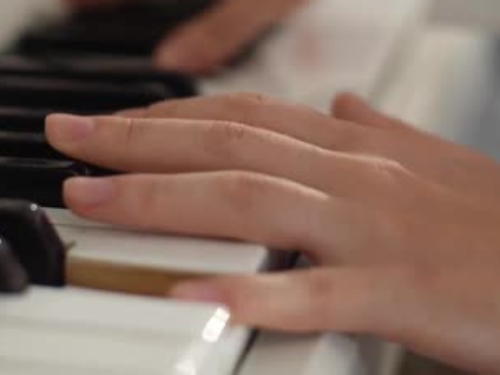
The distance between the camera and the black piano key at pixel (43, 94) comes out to 19.0 in.
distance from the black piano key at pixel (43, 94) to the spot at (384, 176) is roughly 5.1 in
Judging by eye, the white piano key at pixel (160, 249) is 15.2 in from the camera.
